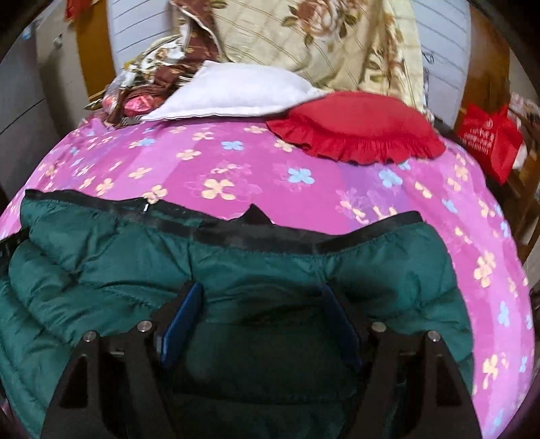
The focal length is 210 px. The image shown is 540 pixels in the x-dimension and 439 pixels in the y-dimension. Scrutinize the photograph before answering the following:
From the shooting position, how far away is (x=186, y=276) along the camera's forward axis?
11.9 cm

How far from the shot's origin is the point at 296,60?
0.511m

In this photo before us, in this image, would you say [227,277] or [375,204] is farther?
[375,204]

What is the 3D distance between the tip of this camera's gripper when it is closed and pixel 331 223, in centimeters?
12.5

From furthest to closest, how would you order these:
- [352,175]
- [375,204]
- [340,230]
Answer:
1. [352,175]
2. [375,204]
3. [340,230]

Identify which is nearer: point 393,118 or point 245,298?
point 245,298

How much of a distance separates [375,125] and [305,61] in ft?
1.420

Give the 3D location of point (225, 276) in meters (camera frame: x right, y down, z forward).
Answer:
(-0.021, 0.027, 0.120)

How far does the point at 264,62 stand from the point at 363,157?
597 mm

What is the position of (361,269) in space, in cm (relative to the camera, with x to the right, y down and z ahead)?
(6.1, 2.4, 11.3)

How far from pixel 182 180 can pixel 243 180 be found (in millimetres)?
90

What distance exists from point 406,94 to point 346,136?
407mm

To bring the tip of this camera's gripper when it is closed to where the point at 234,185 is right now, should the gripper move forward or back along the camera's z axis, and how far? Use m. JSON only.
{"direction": "forward", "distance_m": 0.133}

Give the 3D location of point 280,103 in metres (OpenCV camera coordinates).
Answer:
(0.041, -0.259, 0.360)

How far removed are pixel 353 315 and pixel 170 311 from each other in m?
0.081

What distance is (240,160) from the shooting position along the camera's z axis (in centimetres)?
30.0

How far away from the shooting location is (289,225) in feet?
0.707

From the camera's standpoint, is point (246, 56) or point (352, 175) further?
point (246, 56)

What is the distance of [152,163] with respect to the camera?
31.4 centimetres

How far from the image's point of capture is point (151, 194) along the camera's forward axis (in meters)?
0.260

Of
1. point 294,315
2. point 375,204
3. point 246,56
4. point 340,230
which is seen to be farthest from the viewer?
point 246,56

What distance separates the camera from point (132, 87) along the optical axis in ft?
1.775

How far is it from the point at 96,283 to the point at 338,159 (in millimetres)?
335

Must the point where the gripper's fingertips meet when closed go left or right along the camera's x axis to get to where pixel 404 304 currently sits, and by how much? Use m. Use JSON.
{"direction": "right", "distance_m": 0.088}

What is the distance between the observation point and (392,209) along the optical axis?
0.230 m

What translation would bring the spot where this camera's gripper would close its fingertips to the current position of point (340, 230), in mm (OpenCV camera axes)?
(85, -37, 82)

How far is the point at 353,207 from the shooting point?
0.232m
